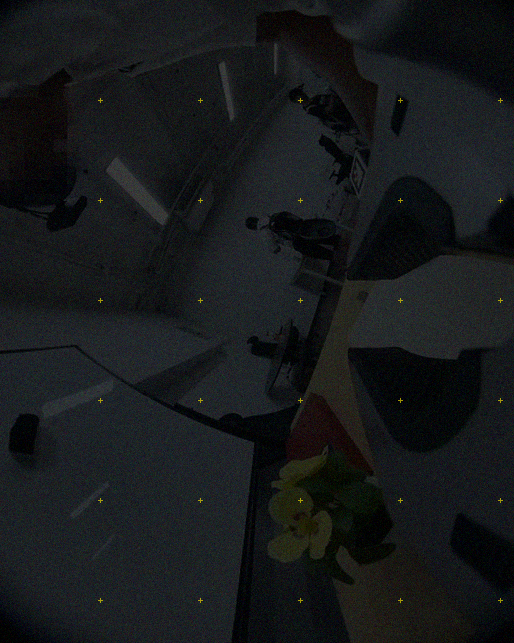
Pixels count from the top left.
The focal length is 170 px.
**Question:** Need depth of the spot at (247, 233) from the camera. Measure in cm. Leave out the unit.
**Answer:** 336

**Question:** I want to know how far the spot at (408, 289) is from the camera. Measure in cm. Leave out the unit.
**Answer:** 22

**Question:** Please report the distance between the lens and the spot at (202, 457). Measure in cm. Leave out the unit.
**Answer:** 40

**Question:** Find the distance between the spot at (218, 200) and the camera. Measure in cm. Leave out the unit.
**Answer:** 341

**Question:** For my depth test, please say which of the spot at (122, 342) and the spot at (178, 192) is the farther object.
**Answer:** spot at (178, 192)

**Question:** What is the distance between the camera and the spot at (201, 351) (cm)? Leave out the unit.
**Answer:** 187

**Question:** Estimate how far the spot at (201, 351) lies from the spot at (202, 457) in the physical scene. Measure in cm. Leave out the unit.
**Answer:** 154

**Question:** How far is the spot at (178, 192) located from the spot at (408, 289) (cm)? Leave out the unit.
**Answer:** 400

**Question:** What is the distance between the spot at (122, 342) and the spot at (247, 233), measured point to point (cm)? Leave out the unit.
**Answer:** 305

